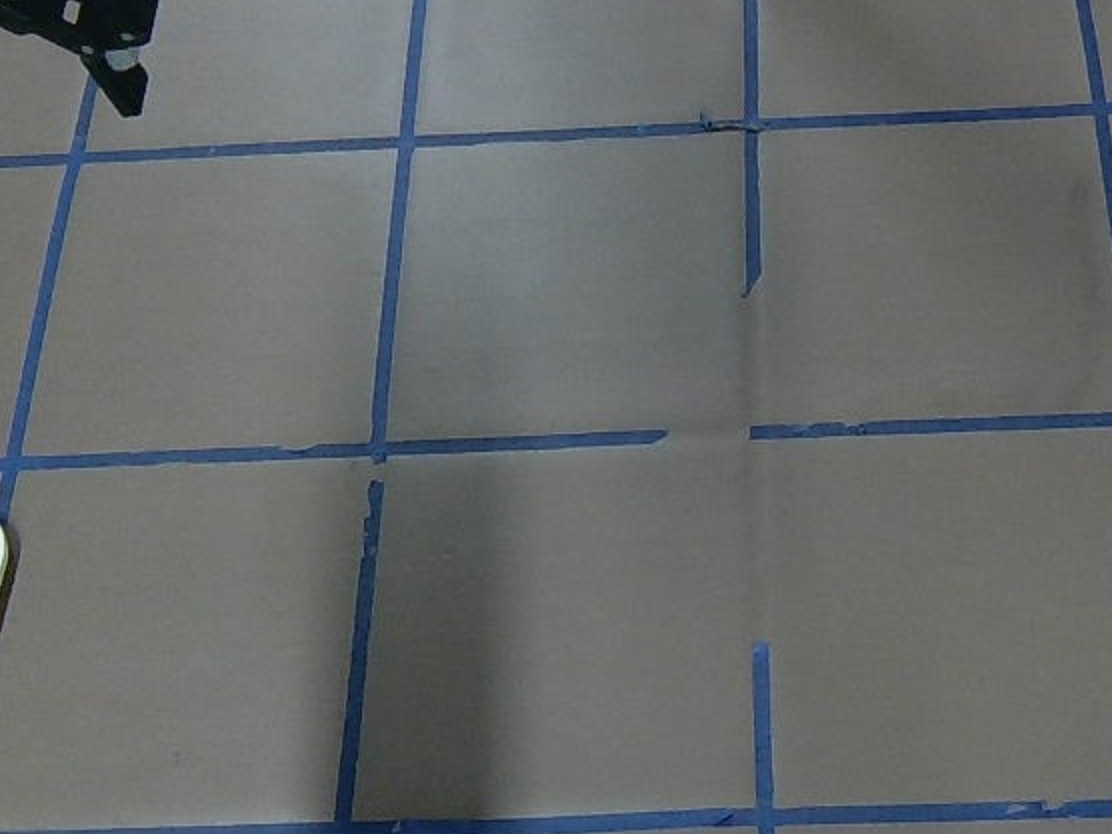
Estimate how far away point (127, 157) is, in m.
0.998
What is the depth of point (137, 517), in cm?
88.2
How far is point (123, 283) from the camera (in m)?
0.955
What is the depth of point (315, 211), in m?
0.979
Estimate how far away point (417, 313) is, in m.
0.938
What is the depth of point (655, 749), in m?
0.804
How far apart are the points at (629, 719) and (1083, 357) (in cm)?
36.8
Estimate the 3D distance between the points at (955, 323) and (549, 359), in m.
0.266
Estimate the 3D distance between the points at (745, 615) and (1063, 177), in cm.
37.4
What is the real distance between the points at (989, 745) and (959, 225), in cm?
35.1
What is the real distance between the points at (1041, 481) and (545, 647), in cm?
31.9
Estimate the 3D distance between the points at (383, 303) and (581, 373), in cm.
15.0
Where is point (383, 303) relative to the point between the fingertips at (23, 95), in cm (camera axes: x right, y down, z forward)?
5.2, 4.2, 38.0
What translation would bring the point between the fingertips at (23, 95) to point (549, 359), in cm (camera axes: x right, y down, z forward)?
16.7, 8.2, 35.1
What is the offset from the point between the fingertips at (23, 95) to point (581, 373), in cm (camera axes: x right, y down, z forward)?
18.9, 9.2, 34.4
